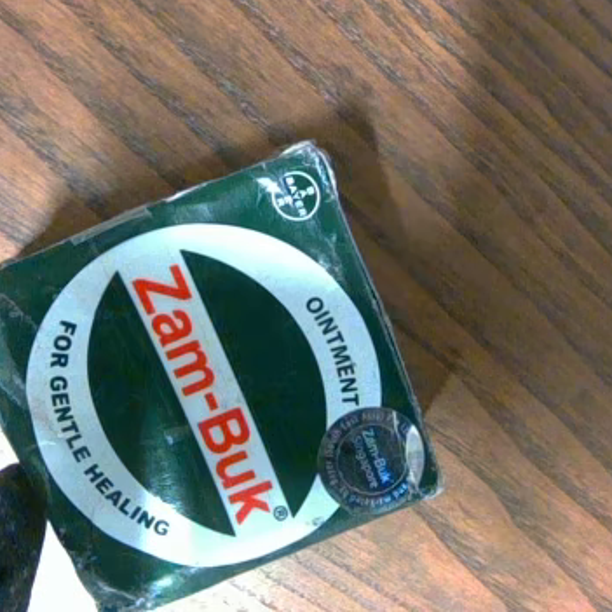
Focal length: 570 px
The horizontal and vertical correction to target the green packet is 2.1 cm to the left and 2.8 cm up.
